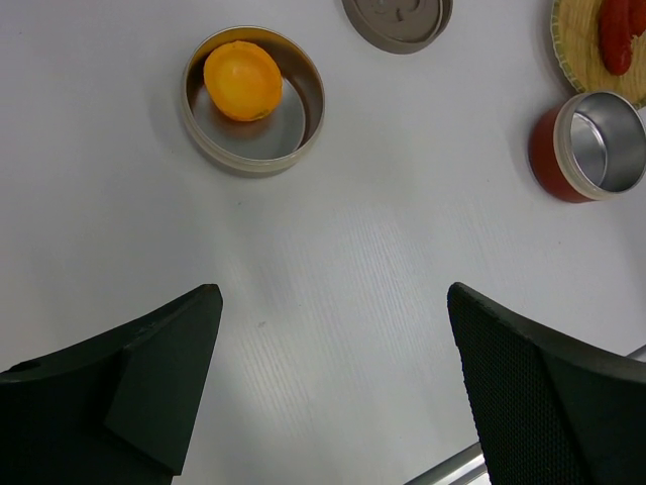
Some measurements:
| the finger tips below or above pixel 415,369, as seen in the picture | above |
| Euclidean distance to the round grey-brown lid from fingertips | 35 centimetres |
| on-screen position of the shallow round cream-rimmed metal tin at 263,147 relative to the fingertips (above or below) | above |
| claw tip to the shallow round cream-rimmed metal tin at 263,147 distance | 24 centimetres |
